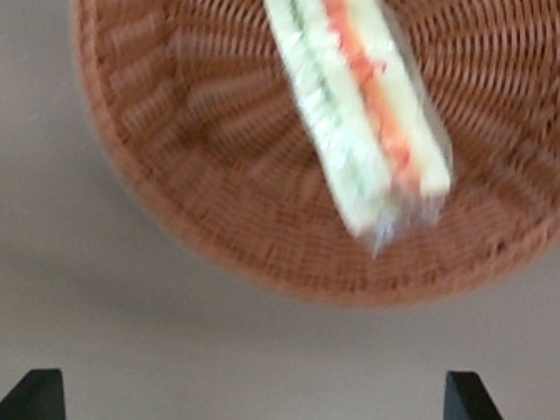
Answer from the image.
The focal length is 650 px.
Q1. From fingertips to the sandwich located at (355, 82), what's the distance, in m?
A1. Around 0.157m, I'd say.

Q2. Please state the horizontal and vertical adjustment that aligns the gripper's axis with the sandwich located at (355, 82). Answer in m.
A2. Go 0.034m right and 0.070m up.

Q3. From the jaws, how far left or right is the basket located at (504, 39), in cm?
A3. My estimate is 12.0cm right.

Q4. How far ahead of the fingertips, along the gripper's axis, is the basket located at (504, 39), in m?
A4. Around 0.204m to go.

